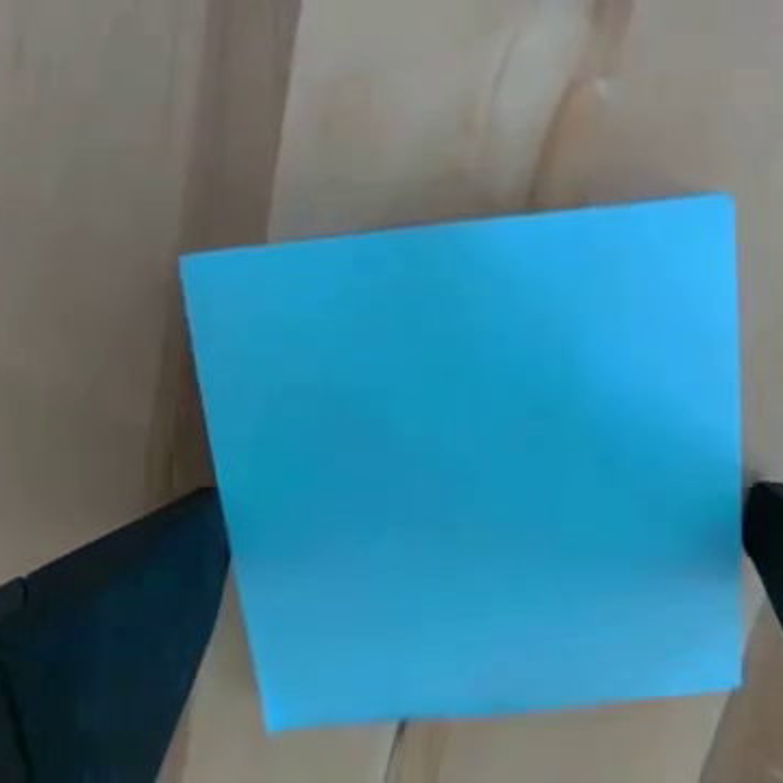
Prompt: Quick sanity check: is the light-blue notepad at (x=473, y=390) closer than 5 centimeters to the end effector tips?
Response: Yes.

